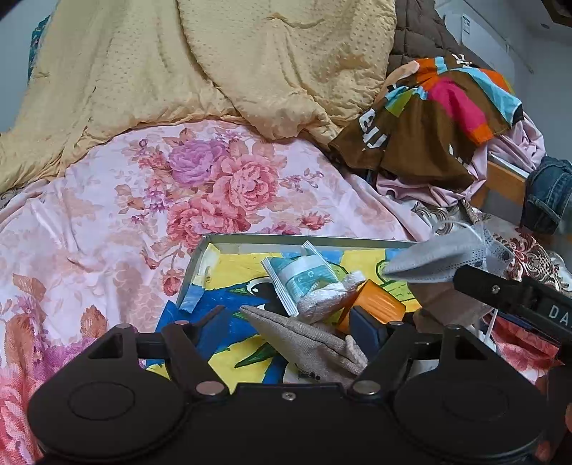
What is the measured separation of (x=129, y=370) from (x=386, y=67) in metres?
0.798

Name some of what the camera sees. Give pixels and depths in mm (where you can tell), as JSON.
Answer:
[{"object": "pink floral bedspread", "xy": [143, 200], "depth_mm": 435}, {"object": "teal-and-white sachet", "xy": [304, 275], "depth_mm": 292}, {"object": "painted yellow-and-blue floor", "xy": [231, 271], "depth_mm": 355}, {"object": "orange block", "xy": [375, 308]}, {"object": "white fluffy towelling strip", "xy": [329, 295], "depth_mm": 210}, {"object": "beige woven pouch", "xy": [311, 343], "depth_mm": 193}]

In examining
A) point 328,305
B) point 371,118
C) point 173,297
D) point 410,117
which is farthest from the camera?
point 371,118

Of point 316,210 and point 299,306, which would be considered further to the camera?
point 316,210

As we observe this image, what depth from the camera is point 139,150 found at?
1.554 feet

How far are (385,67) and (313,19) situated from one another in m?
0.331

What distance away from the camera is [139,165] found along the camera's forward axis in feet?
1.501

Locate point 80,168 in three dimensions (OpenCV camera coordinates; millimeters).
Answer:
(-446, -168, 424)

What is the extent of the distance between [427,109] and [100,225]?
2.172 feet

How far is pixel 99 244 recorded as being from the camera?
1.055ft

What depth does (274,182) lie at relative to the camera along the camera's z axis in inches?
21.17

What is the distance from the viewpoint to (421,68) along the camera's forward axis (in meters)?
0.514

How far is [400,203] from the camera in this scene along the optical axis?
1.731 feet

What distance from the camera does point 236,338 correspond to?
27.2 cm

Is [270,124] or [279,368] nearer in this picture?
[279,368]

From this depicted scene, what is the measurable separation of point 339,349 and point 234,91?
620mm

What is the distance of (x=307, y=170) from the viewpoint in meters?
0.566

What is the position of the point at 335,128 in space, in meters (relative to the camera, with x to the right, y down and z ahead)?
(0.113, -0.285, 0.596)
